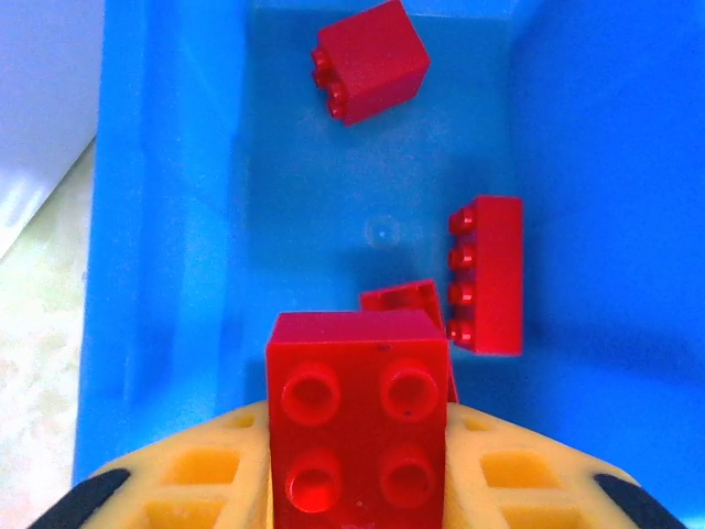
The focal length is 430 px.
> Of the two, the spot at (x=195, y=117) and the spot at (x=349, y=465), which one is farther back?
It would be the spot at (x=195, y=117).
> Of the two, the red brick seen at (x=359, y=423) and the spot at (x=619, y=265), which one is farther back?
It would be the spot at (x=619, y=265).
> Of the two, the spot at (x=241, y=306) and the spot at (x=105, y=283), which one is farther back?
It would be the spot at (x=241, y=306).
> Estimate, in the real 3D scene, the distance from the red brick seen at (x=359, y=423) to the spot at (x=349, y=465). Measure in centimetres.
Estimated: 0.8 centimetres.
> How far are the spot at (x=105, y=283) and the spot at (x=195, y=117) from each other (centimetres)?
Somewhere around 6.2 centimetres.
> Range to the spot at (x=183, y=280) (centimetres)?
I'd say 12.2 centimetres.
